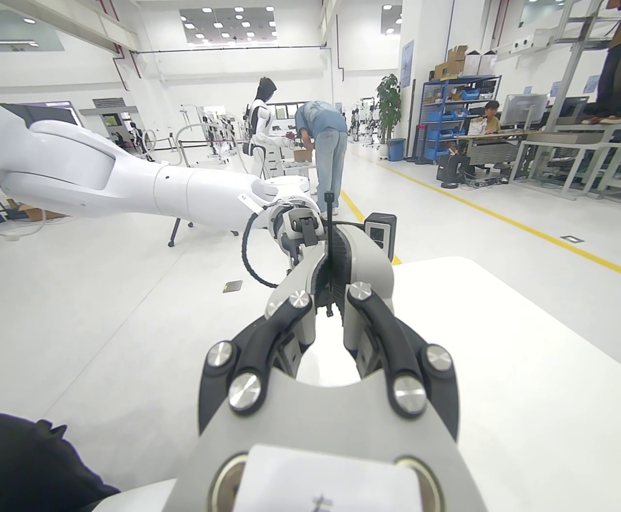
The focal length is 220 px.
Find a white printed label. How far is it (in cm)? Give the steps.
Position in the image: (281, 479)
Opposite edges: (242, 478), (416, 478)
Size in pixels = 416 − 242 = 174 px
Actual size ≈ 3.6 cm
Distance from the camera = focal length × actual size ÷ size in pixels = 220 × 3.6 ÷ 174 = 4.6 cm
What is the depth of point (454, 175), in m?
3.449
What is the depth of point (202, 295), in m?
1.569
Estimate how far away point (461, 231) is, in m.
2.196
